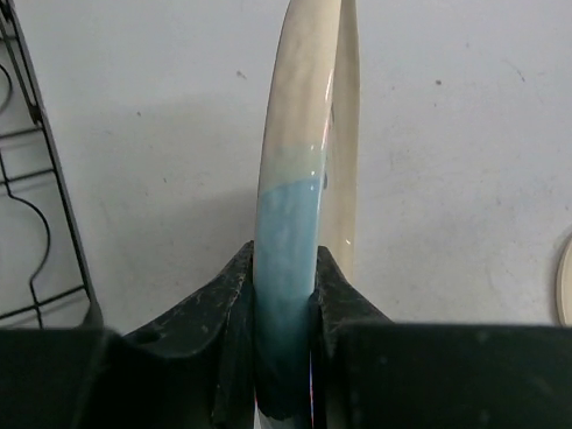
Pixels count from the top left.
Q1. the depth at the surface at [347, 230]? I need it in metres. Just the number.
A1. 0.251

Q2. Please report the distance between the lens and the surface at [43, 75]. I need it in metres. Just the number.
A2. 0.371

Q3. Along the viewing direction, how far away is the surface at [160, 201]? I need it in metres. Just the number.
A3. 0.356

